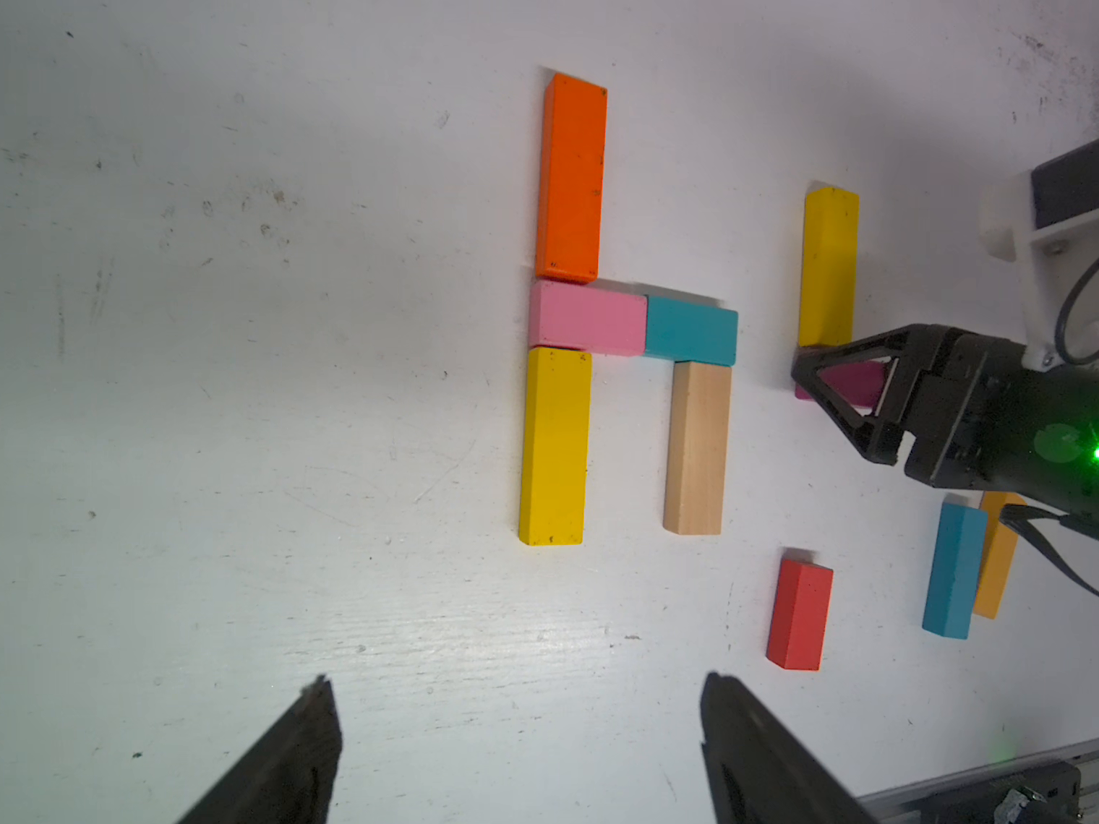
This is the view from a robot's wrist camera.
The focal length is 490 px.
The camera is 23 cm above the table.
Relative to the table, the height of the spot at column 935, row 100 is 0 cm.
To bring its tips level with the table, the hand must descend 14 cm.
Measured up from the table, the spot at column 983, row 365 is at 9 cm.
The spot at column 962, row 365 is 8 cm above the table.
